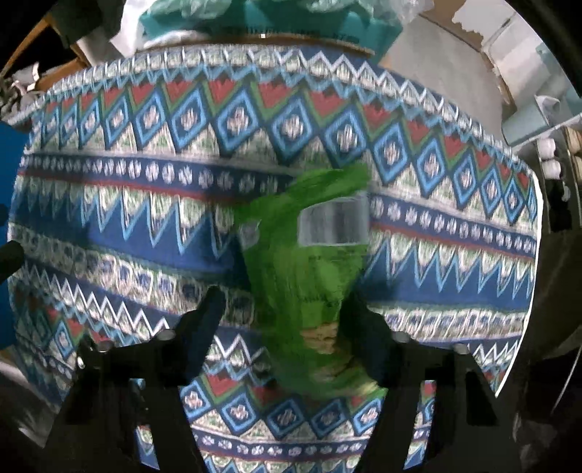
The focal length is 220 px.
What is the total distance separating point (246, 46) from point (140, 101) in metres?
0.092

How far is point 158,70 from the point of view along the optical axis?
0.121m

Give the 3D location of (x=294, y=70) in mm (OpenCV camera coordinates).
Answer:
(9, -112, 123)

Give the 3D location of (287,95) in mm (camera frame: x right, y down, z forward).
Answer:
(4, -93, 129)

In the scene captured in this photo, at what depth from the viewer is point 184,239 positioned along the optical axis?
138 millimetres

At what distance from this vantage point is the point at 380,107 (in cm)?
12.9

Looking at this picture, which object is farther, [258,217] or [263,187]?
[263,187]

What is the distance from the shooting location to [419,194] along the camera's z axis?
14.0 centimetres

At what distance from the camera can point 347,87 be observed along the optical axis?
0.415ft

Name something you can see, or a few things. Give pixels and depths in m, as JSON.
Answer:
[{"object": "patterned tablecloth", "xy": [146, 204], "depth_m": 0.136}, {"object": "green snack bag", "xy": [309, 277], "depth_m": 0.094}]

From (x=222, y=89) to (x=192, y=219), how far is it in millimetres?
92

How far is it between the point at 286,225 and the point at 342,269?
0.032 metres

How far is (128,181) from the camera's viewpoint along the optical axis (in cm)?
13.5

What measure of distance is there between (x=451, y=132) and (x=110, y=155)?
0.272 metres

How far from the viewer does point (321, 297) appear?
92mm

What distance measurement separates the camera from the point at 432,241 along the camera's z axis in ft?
0.463
